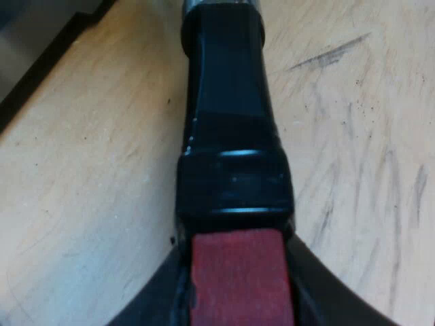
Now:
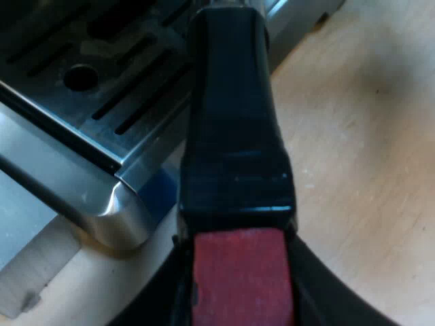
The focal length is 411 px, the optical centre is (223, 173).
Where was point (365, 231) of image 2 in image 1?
hidden
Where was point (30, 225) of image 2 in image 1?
out of view
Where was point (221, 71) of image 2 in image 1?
moved
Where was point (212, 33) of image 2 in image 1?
moved
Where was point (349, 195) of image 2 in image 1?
[127, 253]
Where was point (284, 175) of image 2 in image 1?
on the gripper
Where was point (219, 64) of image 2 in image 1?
moved
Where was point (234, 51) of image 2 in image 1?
moved
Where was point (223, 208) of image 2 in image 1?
moved
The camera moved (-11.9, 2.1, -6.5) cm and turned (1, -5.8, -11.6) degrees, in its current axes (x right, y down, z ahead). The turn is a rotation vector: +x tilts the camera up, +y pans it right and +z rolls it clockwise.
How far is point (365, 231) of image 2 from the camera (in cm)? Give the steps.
In image 1: hidden, so can't triangulate
Depth by eye ≈ 26.3 cm
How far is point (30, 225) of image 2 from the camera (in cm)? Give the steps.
In image 1: out of view, so can't triangulate
Depth by eye ≈ 19.7 cm
